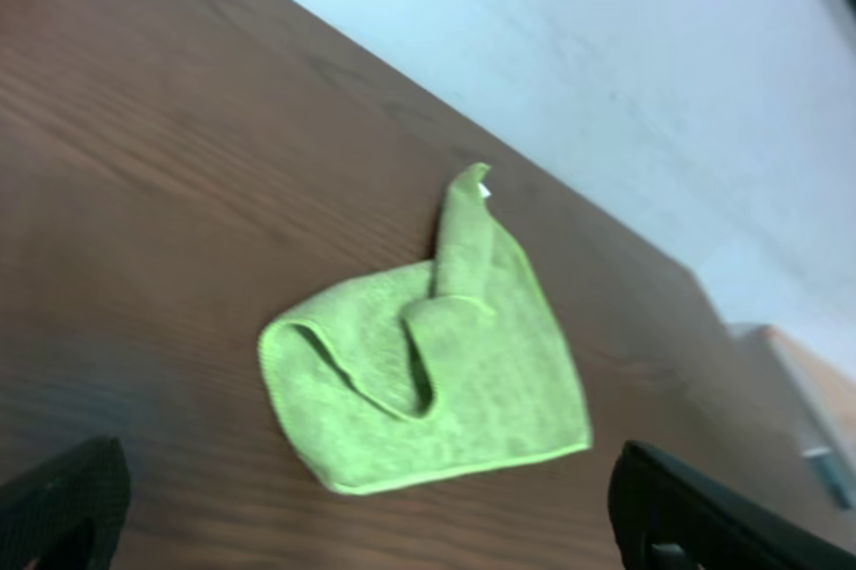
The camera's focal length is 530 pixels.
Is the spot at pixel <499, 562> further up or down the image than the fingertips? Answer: Down
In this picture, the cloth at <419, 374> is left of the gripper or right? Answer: Right
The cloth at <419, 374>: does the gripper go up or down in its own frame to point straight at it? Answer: Down
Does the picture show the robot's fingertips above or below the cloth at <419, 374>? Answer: Below
